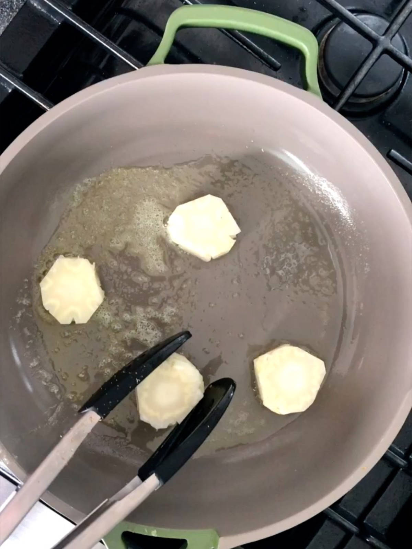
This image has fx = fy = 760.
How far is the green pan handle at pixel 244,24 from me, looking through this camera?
Roughly 49.4 centimetres from the viewpoint.
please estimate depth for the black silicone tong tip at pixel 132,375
That's 48.9 centimetres.
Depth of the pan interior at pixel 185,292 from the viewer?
Depth: 56.4 centimetres.
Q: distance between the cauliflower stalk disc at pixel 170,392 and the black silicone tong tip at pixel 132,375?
~6.2 centimetres
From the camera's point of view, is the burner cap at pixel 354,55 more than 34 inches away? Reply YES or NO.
NO
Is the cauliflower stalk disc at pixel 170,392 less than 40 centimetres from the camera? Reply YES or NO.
NO
